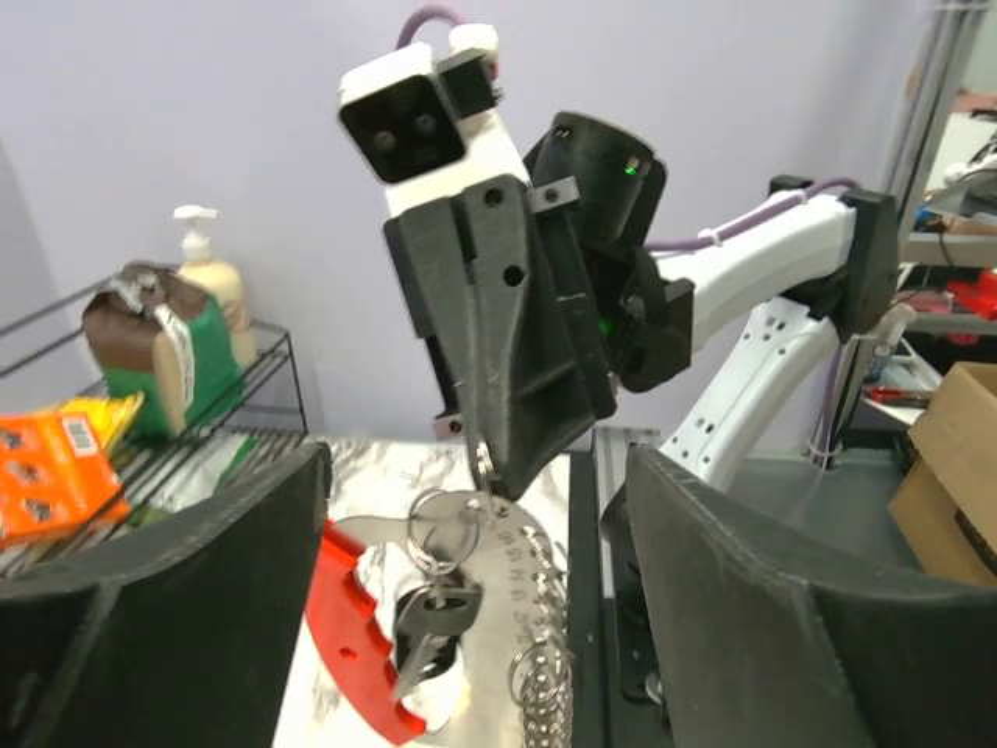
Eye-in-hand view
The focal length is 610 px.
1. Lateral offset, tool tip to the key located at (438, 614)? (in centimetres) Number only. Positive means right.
-1.0
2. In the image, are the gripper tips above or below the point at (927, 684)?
above
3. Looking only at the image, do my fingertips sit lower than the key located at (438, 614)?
no
